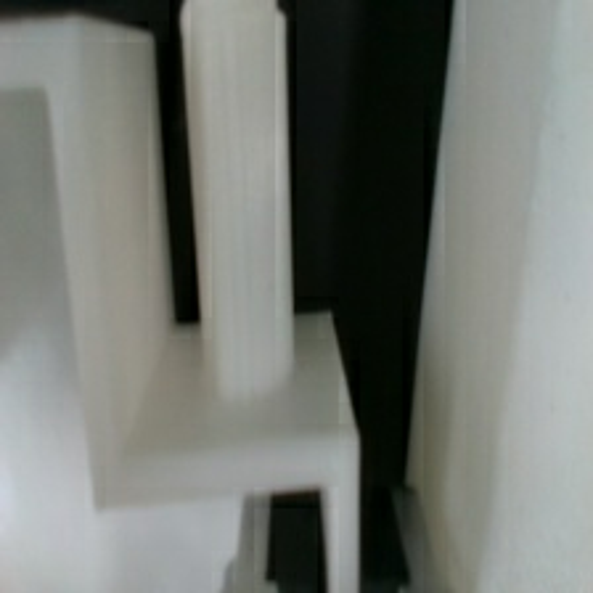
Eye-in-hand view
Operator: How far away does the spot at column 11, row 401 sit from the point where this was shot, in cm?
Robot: roughly 8 centimetres
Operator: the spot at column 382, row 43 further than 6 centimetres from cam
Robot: yep
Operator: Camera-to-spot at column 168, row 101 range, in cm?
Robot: roughly 8 centimetres
